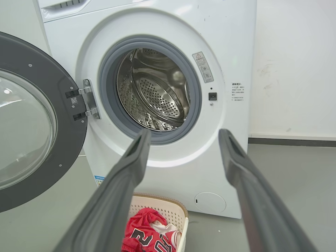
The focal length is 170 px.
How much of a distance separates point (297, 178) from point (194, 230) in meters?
0.552

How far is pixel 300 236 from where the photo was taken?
49 millimetres

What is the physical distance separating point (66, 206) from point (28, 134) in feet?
1.660

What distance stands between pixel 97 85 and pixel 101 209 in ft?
1.910

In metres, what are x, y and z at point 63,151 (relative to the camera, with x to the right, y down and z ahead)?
(-0.326, 0.079, 0.562)

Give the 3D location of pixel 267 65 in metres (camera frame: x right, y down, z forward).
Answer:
(0.529, -0.326, 0.873)

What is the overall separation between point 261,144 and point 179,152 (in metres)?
0.747

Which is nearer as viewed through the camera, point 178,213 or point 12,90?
point 12,90

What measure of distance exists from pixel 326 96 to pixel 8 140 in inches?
52.18

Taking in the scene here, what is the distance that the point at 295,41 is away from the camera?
78.9cm

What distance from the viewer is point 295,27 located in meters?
0.765

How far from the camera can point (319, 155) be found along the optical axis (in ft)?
2.902

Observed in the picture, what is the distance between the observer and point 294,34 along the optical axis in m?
0.777

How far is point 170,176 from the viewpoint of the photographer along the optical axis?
618 mm

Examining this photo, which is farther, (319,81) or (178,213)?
(319,81)

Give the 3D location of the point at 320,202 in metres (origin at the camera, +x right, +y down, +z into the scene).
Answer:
(0.616, 0.313, 0.632)

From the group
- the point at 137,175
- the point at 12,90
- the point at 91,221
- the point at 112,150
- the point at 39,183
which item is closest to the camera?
the point at 91,221

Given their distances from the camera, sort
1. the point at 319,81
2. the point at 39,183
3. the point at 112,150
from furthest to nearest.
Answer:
the point at 319,81 > the point at 112,150 > the point at 39,183

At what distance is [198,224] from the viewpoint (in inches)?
25.44

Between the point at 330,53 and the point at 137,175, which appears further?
the point at 330,53

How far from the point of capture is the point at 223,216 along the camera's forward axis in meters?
0.657

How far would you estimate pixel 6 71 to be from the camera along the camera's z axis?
1.417ft

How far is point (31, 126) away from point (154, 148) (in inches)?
13.91
